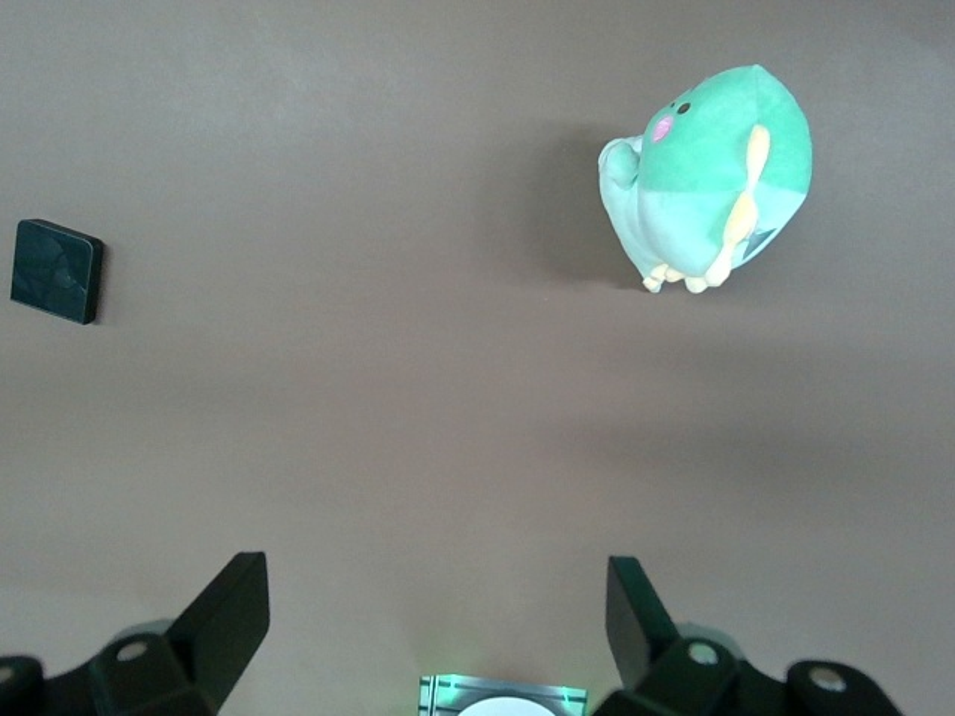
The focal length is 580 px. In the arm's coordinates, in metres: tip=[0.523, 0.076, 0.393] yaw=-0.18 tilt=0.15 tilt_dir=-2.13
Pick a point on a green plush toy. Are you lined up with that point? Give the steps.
Green plush toy: pixel (702, 190)
Going straight down, the gripper lands at: (488, 316)
Gap right in the picture: about 0.135 m
Gap up in the picture: about 0.109 m
Picture right, in the arm's axes = (cos(yaw), sin(yaw)) = (cos(-0.18), sin(-0.18)) = (0.984, -0.179)
Picture up, in the arm's axes = (-sin(yaw), cos(yaw)) = (0.179, 0.984)
Move = gap right * picture right + gap up * picture up = 0.135 * (0.984, -0.179) + 0.109 * (0.179, 0.984) = (0.152, 0.083) m
New position = tip + move = (0.523, 0.076) + (0.152, 0.083) = (0.675, 0.159) m
Length of the move = sqrt(0.152^2 + 0.083^2) = 0.173 m
Lined up (within 0.02 m)? 0.173 >= 0.02, so no
